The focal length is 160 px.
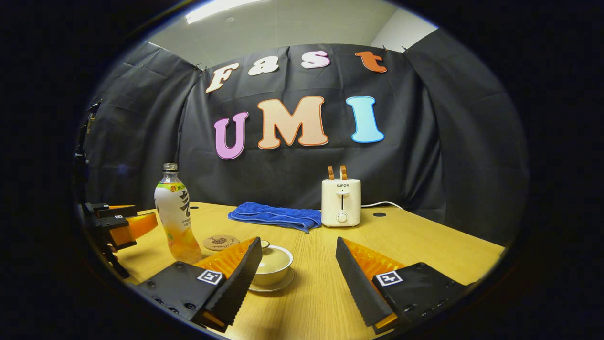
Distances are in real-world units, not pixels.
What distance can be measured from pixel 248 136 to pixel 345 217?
72.8 cm

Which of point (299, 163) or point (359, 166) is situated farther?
point (299, 163)

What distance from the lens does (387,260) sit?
0.280ft

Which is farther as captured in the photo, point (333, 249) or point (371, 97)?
point (371, 97)

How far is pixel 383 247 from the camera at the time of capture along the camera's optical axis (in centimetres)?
26.4

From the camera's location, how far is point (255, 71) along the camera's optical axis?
0.93m

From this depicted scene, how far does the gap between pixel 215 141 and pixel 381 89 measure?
1.13 meters

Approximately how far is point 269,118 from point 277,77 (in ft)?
1.29

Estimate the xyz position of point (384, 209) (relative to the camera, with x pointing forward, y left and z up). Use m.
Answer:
(0.607, -0.378, -0.202)

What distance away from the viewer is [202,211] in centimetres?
58.4

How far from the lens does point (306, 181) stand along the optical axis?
0.77 metres

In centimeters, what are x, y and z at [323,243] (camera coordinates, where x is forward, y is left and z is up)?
(32.5, -5.2, -20.0)

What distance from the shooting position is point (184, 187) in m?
0.20

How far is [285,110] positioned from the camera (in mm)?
816

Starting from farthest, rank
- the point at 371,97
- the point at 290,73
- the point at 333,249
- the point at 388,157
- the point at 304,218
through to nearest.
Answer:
1. the point at 290,73
2. the point at 371,97
3. the point at 388,157
4. the point at 304,218
5. the point at 333,249

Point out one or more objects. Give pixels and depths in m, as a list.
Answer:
- bottle (175,215): 0.162 m
- coaster (220,242): 0.284 m
- teacup (273,263): 0.166 m

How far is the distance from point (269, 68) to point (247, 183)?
986 mm

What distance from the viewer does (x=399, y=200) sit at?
61.6 centimetres
